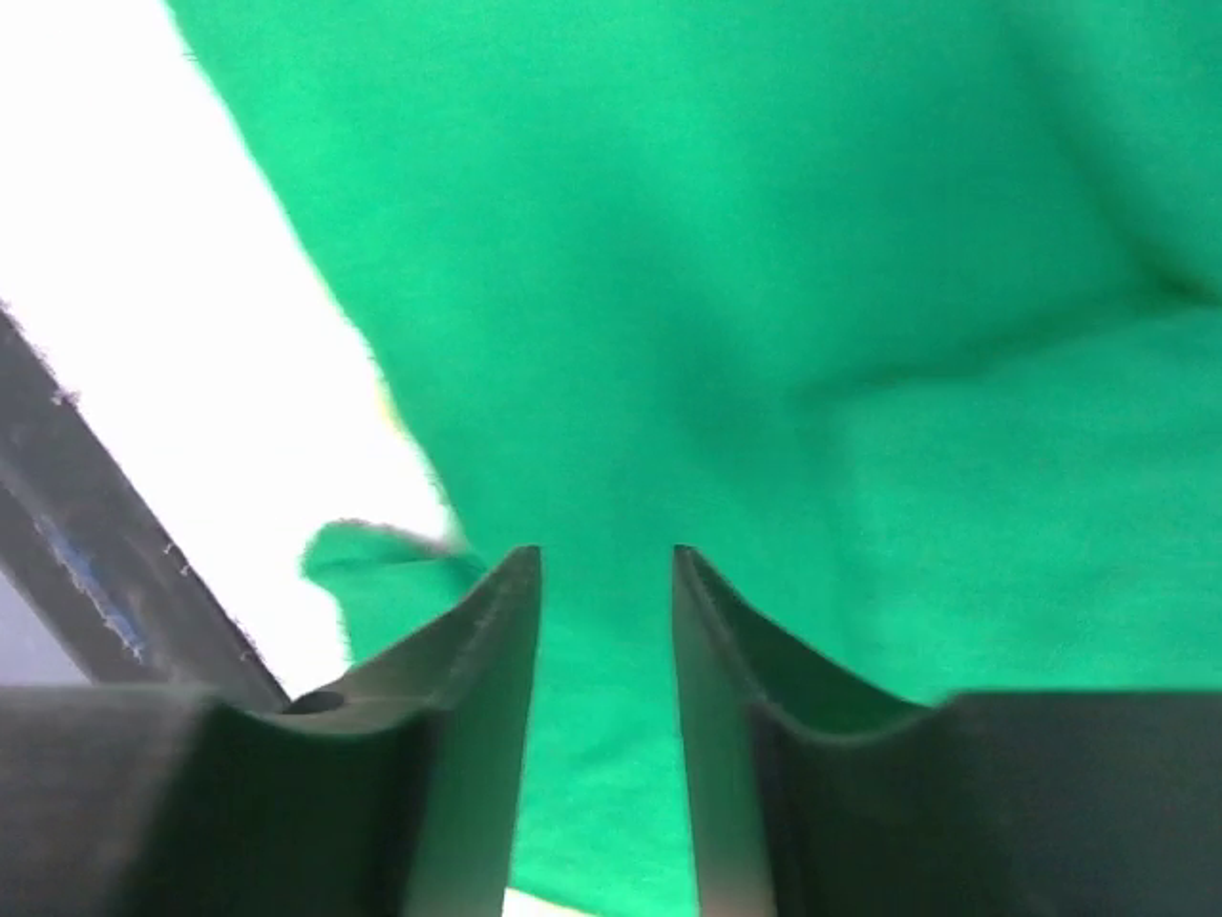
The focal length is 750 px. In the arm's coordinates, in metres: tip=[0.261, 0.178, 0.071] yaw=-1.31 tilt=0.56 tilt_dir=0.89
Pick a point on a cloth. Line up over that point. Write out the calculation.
Cloth: at (825, 295)
Where the gripper would land: (684, 454)
Gap right in the image ~ 0.032 m
Gap up in the image ~ 0.044 m
Image right, in the arm's axes = (cos(yaw), sin(yaw)) = (cos(-1.31), sin(-1.31)) = (0.258, -0.966)
Image up, in the arm's axes = (-sin(yaw), cos(yaw)) = (0.966, 0.258)
Move = gap right * image right + gap up * image up = 0.032 * (0.258, -0.966) + 0.044 * (0.966, 0.258) = (0.051, -0.020) m
Goal = tip + move = (0.261, 0.178) + (0.051, -0.020) = (0.312, 0.158) m
Length of the move = sqrt(0.051**2 + (-0.020)**2) = 0.055 m
Lined up to begin with (within 0.02 m)? 0.055 >= 0.02, so no
